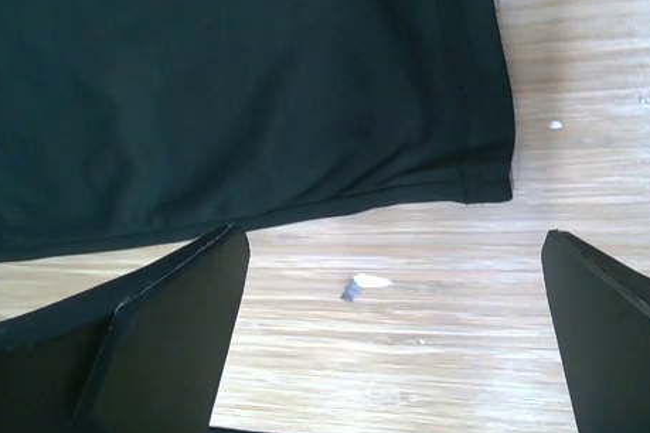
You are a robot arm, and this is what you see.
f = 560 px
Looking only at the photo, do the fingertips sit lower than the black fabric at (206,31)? yes
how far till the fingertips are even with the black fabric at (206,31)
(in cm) approx. 10.3 centimetres
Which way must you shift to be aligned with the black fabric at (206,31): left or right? left
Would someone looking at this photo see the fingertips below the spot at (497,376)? no
